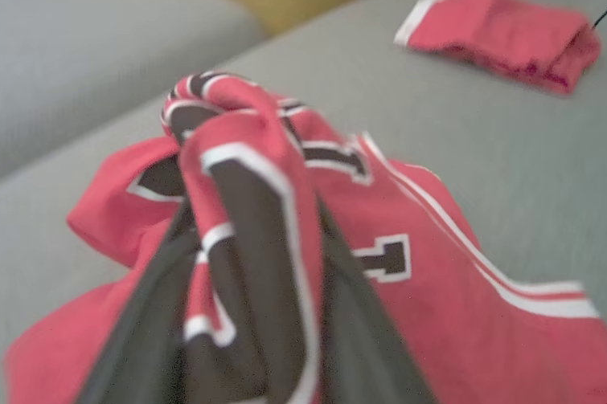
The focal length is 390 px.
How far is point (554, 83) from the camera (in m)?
0.319
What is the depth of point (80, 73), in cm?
45.7
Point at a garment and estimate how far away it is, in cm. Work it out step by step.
Position in the image: (531, 42)
Opposite edges: (414, 5), (595, 60)
Apparent span = √((595 − 414)² + (60 − 5)²) = 189 px
True span ≈ 16.6 cm
Depth = focal length × true span / apparent span = 390 × 16.6 / 189 = 34.3 cm
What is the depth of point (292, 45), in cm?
38.5
